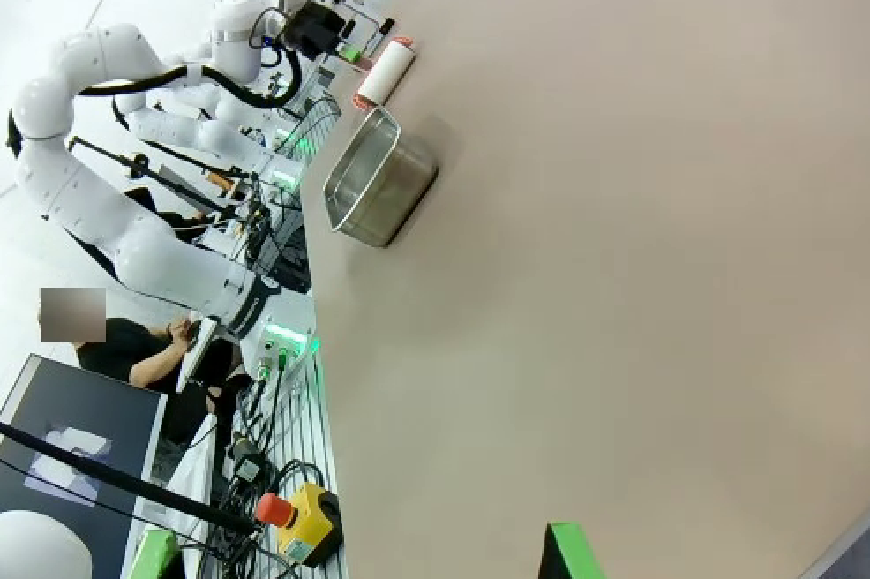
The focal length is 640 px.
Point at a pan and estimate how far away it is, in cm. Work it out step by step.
Pixel: (378, 177)
Edge pixels: (346, 235), (408, 136)
Apparent span = √((408 − 346)² + (235 − 136)²) = 117 px
Physical span ≈ 11.7 cm
Distance from the camera = focal length × physical span / apparent span = 640 × 11.7 / 117 = 64.0 cm
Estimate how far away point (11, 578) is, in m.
0.430
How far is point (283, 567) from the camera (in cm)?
89.2
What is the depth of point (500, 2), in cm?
69.2
